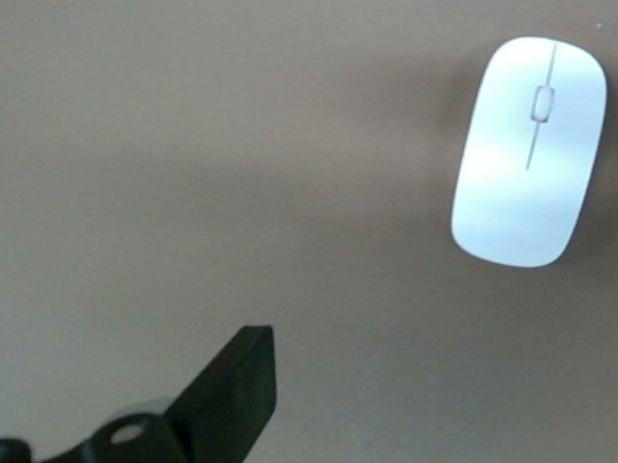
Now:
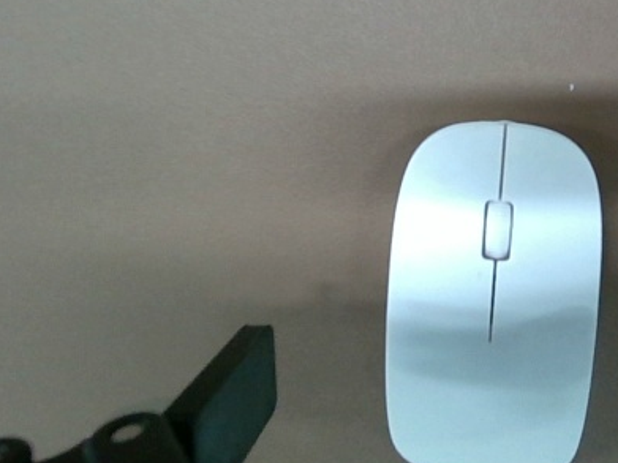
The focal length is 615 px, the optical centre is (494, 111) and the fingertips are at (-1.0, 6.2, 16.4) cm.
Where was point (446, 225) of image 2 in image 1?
[511, 96]
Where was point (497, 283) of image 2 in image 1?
[537, 135]
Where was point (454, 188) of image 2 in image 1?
[519, 75]
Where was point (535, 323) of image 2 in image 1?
[555, 162]
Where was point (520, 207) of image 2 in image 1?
[559, 93]
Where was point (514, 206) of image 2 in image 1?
[555, 91]
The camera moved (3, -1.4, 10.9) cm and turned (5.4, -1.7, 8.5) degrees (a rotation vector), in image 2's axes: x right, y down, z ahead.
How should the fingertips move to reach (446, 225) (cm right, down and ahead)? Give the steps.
Match in image 1: (511, 96)
Lens distortion: small
With the camera's turn undone = (511, 96) rotated by (-5.4, 1.7, -8.5) degrees = (531, 150)
Shift in x = 531 - 446 = 85 px
Pixels from centre = 531 - 494 = 37 px
Depth = (focal length * move right - pixels from centre * move ahead) / shift = (615 * 3 - 37 * 10.9) / 85 = (1845 - 403.3) / 85 = 1441.7 / 85 = 17.0 cm
Right of the camera = (x - centre x) * depth / focal length = (446 - 494) * 17.0 / 615 = -1.3 cm
Down from the camera = (y - centre y) * depth / focal length = (225 - 111) * 17.0 / 615 = 3.2 cm
From the fingertips = (right, down, depth) - fingertips = (-1.3, 3.2, 17.0) - (-1.0, 6.2, 16.4) = (-0.3, -3.0, 0.6) cm
Between the fingers? no
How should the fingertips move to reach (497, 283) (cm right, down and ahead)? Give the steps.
Match in image 1: (537, 135)
Lens distortion: small
With the camera's turn undone = (537, 135) rotated by (-5.4, 1.7, -8.5) degrees = (563, 185)
Shift in y = 185 - 283 = -98 px
Pixels from centre = 185 - 111 = 74 px
Depth = (focal length * move down - pixels from centre * move ahead) / shift = (615 * (-1.4) - 74 * 10.9) / (-98) = (-861 - 806.6) / (-98) = -1667.6 / (-98) = 17.0 cm
Right of the camera = (x - centre x) * depth / focal length = (497 - 494) * 17.0 / 615 = 0.1 cm
Down from the camera = (y - centre y) * depth / focal length = (283 - 111) * 17.0 / 615 = 4.8 cm
From the fingertips = (right, down, depth) - fingertips = (0.1, 4.8, 17.0) - (-1.0, 6.2, 16.4) = (1.1, -1.4, 0.6) cm
Between the fingers? maybe
